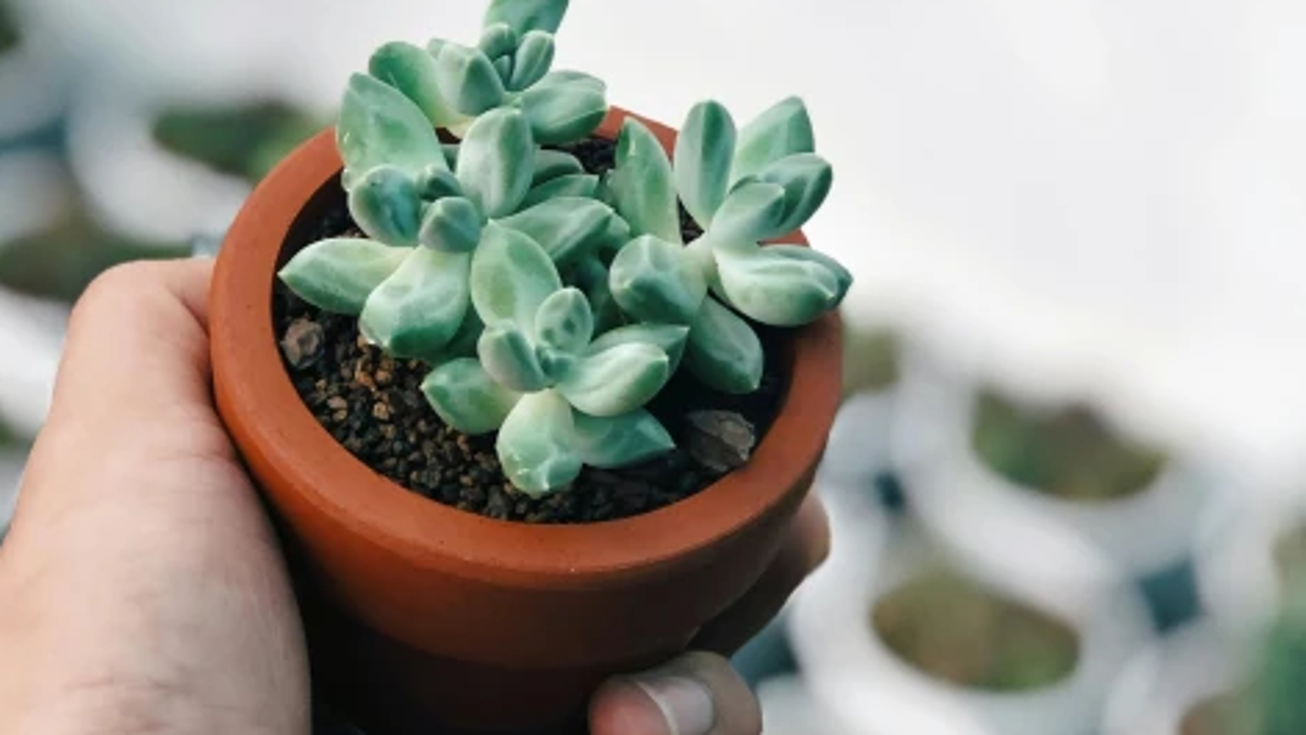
**Question:** What's the distance between the clay pot @ column 489, row 578 and the pot rim @ column 461, row 531?
**Answer:** 0.006m.

**Question:** What's the distance between the spot at pixel column 59, row 481 and the spot at pixel column 611, row 506?
**Answer:** 0.067m.

**Question:** What's the distance between the spot at pixel column 528, row 281 and the spot at pixel column 54, row 597?
**Answer:** 0.066m.

**Question:** What's the range from the camera to the pot rim @ column 461, row 531?
**Answer:** 0.333m.

